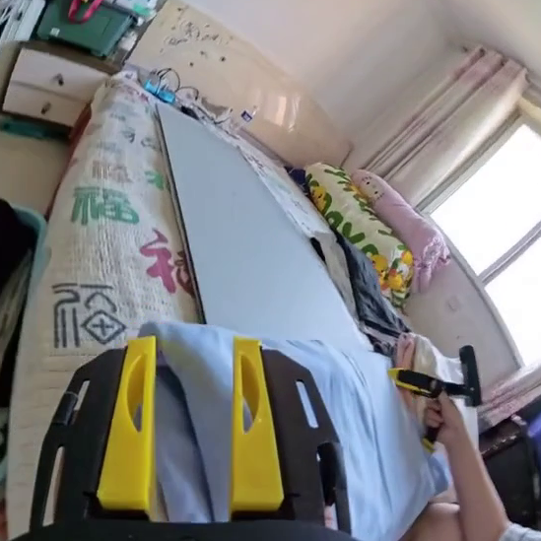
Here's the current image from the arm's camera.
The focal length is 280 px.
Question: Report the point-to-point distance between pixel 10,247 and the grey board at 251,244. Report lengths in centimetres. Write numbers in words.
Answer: forty-five centimetres

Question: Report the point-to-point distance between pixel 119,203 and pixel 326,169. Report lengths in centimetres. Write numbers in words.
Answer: one hundred eighty-four centimetres

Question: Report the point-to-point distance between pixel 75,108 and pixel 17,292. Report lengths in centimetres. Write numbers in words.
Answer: one hundred thirty-one centimetres

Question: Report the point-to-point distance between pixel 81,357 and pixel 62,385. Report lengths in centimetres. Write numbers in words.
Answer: three centimetres

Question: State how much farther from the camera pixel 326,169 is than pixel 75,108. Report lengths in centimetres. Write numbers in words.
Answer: eighty-seven centimetres

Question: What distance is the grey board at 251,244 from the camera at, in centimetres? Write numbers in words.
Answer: fifty-two centimetres

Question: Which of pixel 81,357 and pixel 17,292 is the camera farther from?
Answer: pixel 17,292

